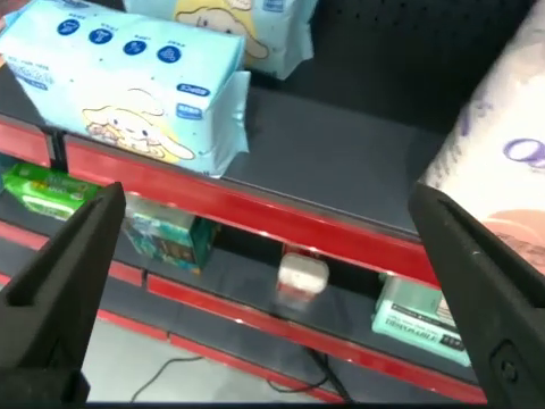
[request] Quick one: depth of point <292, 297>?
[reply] about 0.695 metres
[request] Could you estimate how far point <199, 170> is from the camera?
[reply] about 0.345 metres
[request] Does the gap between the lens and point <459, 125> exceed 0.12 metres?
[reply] yes
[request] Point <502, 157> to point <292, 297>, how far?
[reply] about 0.499 metres
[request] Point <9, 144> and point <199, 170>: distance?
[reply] about 0.226 metres
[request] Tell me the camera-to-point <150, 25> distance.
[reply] about 0.311 metres
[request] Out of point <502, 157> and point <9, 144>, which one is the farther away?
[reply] point <9, 144>
